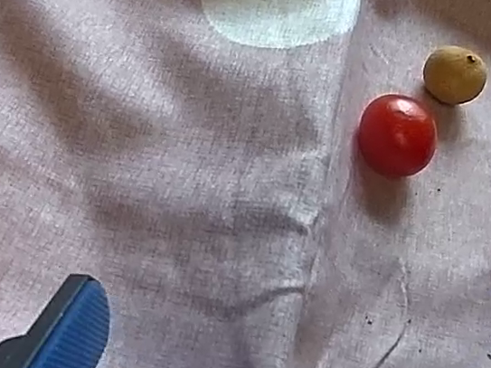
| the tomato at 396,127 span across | 0.029 meters |
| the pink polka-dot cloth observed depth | 0.193 meters |
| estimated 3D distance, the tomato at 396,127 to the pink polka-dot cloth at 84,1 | 0.125 meters |
